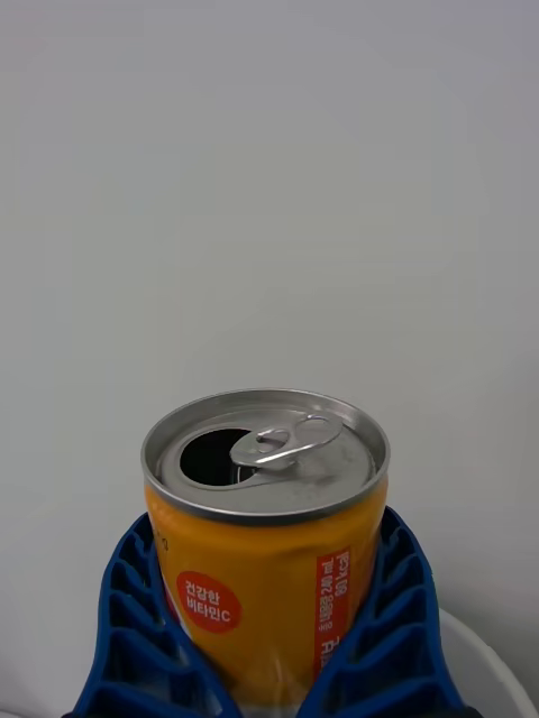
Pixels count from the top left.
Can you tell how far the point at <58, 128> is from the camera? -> ~24.3 cm
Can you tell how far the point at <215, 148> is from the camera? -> ~21.2 cm
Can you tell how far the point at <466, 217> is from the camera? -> ~17.6 cm
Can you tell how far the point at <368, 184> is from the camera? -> ~18.7 cm
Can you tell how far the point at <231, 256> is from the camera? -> ~22.4 cm
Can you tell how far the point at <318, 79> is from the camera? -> ~18.4 cm
